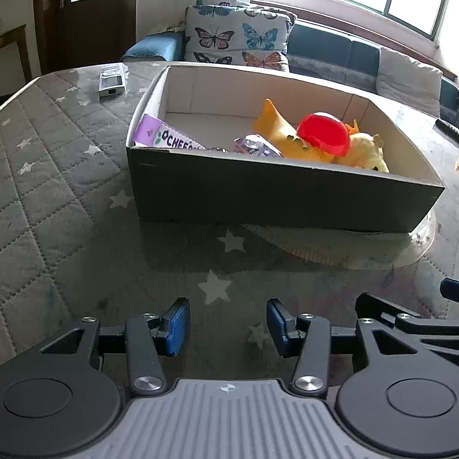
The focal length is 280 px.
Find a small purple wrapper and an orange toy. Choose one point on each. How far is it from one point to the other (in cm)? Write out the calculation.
Small purple wrapper: pixel (257, 146), depth ≈ 22.2 cm
Orange toy: pixel (273, 126), depth ≈ 25.1 cm
Offset across the image ≈ 3.8 cm
Depth offset = 25.1 - 22.2 = 2.9 cm
Total distance = √(offset across the image² + depth offset²) = √(3.8² + 2.9²) = 4.8 cm
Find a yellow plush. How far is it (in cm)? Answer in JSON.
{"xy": [370, 150], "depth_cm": 23.8}
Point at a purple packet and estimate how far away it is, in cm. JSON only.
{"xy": [168, 137], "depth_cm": 17.9}
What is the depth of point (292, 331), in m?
0.105
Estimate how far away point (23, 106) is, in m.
0.354
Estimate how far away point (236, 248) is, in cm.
21.2
